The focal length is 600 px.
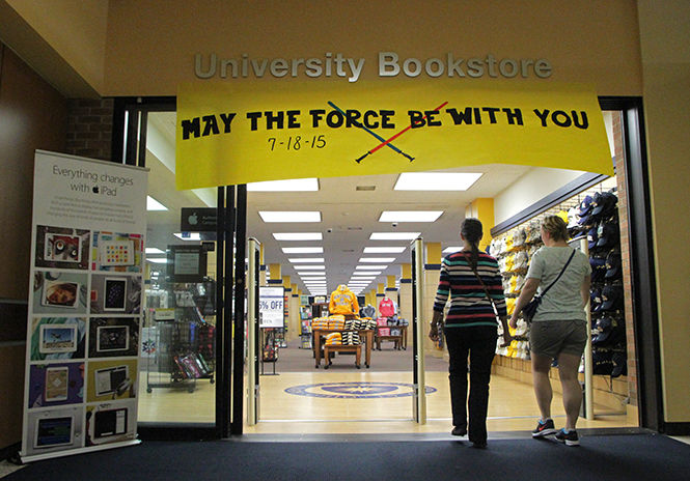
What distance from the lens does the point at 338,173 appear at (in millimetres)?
4312

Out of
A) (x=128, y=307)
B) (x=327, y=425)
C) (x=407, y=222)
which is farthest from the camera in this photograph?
(x=407, y=222)

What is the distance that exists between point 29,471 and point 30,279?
1.10 m

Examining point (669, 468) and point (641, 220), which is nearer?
point (669, 468)

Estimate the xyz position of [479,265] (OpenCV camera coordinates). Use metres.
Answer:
(0.91, 0.17, 4.04)

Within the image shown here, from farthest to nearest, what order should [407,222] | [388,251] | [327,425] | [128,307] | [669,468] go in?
[388,251] > [407,222] > [327,425] > [128,307] > [669,468]

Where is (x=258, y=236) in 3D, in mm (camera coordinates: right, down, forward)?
(-2263, -95, 15805)

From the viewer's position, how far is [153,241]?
4.55 metres

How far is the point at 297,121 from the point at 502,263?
5.59 m

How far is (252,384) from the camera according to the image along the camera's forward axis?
489cm

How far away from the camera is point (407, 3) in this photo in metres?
4.72

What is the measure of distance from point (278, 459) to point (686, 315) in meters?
3.11

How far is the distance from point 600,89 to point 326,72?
2.12 metres

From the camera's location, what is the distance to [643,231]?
4562 mm

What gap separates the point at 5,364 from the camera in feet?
12.2

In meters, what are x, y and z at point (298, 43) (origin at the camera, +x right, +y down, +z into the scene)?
(-0.36, -1.53, 4.65)

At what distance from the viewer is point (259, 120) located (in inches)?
176

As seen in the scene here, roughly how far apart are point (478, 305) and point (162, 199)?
2.49 metres

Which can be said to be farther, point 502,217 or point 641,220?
point 502,217

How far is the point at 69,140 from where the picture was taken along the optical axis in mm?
4555

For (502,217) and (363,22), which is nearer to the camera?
(363,22)

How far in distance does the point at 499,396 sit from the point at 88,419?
4591 millimetres

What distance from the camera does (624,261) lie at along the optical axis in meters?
5.07
